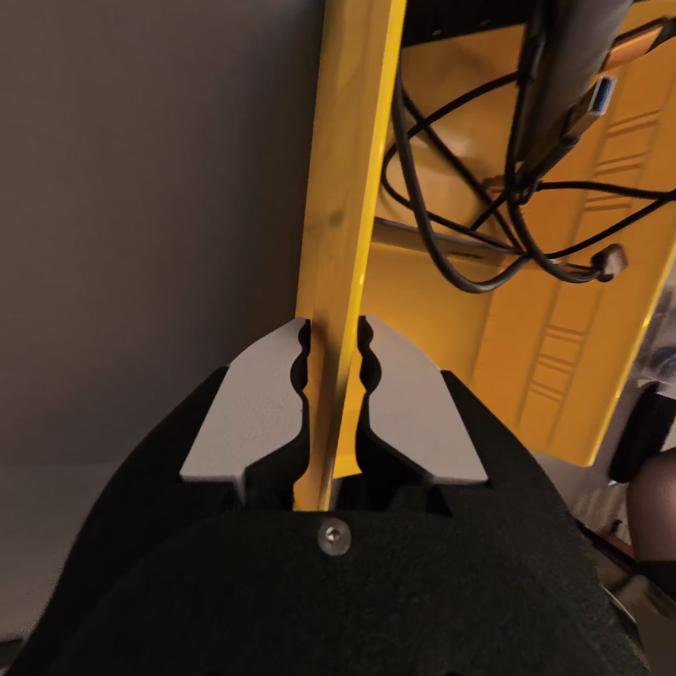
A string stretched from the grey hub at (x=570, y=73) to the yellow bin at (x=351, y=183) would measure 10.9 centimetres.
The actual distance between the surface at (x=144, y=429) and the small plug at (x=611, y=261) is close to 30.1 centimetres.
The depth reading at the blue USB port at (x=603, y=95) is 9.0 centimetres.
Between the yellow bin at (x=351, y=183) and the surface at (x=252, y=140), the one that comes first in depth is the yellow bin at (x=351, y=183).
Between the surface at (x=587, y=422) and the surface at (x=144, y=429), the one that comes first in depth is the surface at (x=144, y=429).
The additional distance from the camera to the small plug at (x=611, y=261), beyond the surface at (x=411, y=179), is 6.4 centimetres.
